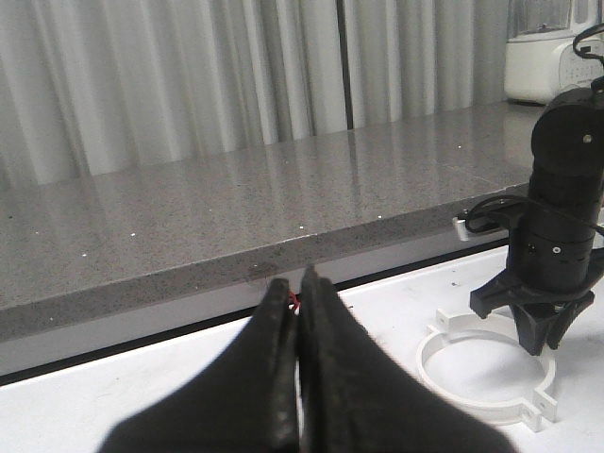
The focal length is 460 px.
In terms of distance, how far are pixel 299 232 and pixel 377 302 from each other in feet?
0.458

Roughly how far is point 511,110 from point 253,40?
0.694m

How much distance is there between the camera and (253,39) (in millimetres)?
1140

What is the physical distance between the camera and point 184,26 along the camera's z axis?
1.114 m

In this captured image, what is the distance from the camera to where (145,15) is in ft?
3.438

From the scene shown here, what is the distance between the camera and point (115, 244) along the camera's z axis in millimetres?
674

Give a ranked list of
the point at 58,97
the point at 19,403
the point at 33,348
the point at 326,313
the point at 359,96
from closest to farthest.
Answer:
the point at 326,313
the point at 19,403
the point at 33,348
the point at 58,97
the point at 359,96

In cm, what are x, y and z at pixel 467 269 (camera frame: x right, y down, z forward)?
(23.7, 9.2, 67.0)

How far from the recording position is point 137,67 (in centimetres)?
110.6

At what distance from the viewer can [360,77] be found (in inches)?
49.57

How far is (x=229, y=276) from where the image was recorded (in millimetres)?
602

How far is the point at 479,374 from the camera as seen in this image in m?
0.471

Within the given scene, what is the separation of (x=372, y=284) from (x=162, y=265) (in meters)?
0.289

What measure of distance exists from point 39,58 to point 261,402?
1199mm

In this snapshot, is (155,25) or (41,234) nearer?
(41,234)

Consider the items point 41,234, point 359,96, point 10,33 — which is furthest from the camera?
point 359,96

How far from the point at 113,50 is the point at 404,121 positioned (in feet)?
2.509

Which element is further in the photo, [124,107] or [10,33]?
[124,107]

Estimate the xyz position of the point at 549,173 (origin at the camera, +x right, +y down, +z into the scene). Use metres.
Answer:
(0.197, -0.026, 0.373)

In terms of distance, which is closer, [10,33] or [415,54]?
[10,33]

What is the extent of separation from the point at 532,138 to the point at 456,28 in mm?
1093

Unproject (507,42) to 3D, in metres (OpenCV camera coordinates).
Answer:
(0.560, -0.445, 1.278)

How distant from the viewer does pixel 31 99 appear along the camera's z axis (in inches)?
41.28
